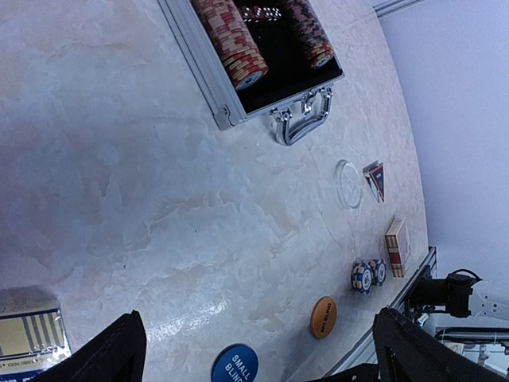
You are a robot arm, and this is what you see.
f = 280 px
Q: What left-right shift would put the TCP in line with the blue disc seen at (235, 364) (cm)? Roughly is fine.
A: Left: 2 cm.
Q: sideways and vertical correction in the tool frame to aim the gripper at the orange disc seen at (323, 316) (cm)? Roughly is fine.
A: Right: 8 cm, down: 17 cm.
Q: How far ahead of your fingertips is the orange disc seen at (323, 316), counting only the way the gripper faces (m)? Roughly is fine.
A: 0.14 m.
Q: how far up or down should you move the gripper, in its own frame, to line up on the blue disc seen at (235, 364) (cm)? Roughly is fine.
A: Down: 13 cm.
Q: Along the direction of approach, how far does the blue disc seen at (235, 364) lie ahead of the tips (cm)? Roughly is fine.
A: 6 cm.
